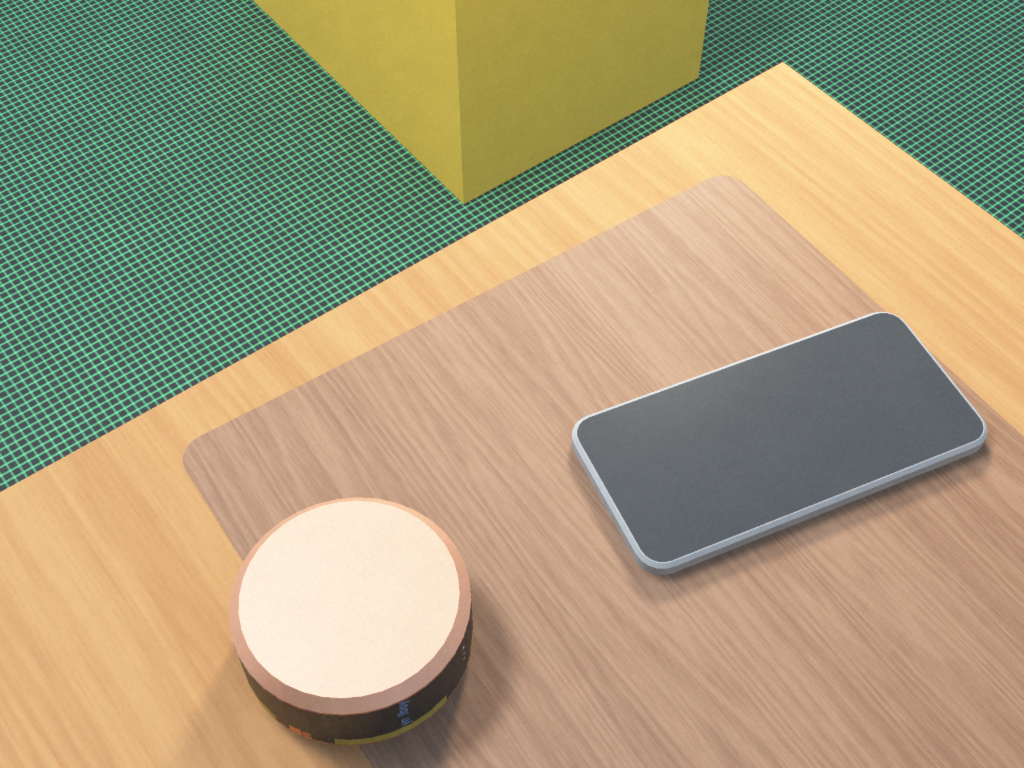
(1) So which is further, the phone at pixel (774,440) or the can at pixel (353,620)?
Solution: The phone
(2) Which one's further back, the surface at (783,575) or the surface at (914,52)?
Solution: The surface at (914,52)
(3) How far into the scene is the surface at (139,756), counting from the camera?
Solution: Approximately 46.7 cm
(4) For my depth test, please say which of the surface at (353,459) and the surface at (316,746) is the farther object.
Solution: The surface at (353,459)
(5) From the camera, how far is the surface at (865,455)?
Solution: Approximately 53.3 cm
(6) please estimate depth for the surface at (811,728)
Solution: Approximately 47.3 cm
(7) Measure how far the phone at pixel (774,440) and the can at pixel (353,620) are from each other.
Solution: Approximately 18.8 cm
